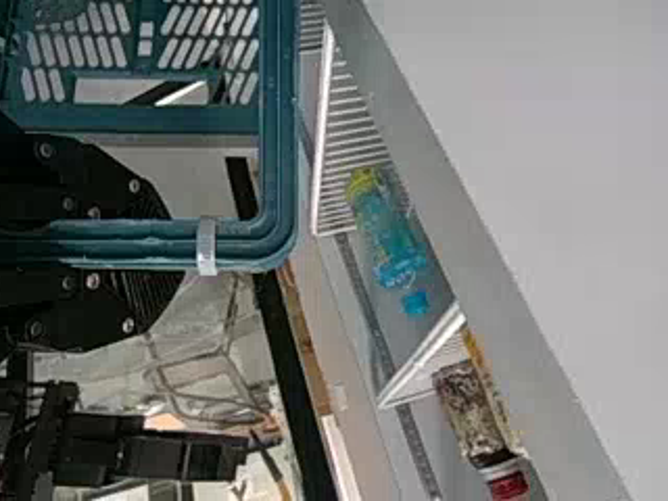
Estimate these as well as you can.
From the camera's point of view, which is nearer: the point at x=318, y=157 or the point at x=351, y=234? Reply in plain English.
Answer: The point at x=318, y=157 is nearer.
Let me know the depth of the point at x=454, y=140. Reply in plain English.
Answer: Its depth is about 0.18 m.
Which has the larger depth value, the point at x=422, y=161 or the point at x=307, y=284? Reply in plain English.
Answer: The point at x=307, y=284, I'd say.
